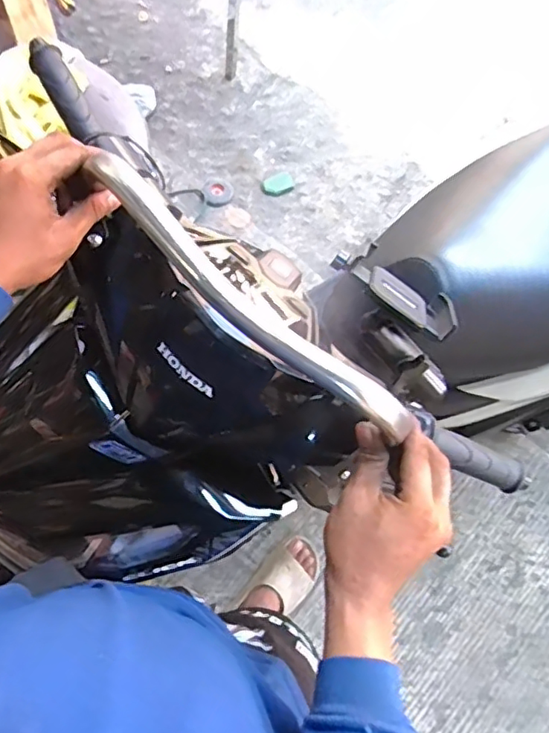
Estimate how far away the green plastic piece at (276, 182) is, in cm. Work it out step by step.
Opposite edges: (261, 190), (292, 179)
Physical size: about 9.6 cm
Size in pixels = sqrt((292 - 261)^2 + (190 - 179)^2) = 33 px
Focal length: about 590 px
Depth = focal length * physical size / size in pixels = 590 * 9.6 / 33 = 171.6 cm
